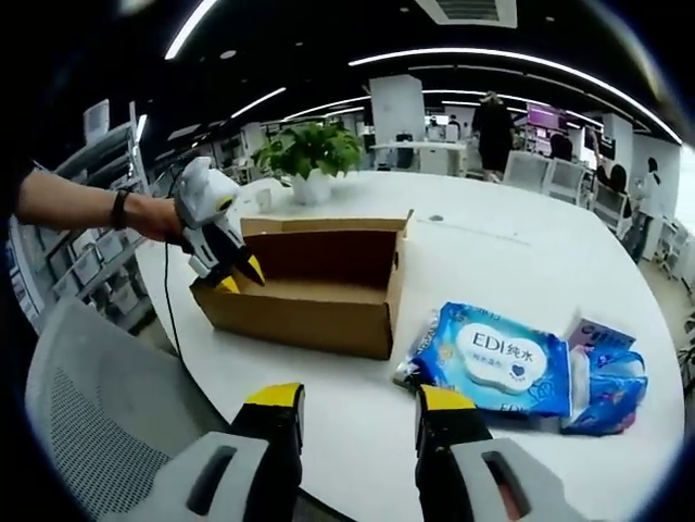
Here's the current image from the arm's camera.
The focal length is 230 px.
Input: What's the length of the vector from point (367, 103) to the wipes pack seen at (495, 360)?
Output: Roughly 624.6 cm
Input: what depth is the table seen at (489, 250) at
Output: Roughly 41.2 cm
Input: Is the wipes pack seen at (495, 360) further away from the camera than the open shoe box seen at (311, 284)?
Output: No
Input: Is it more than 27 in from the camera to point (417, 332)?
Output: No
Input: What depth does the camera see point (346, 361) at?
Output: Roughly 25.7 cm
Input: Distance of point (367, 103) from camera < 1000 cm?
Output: Yes
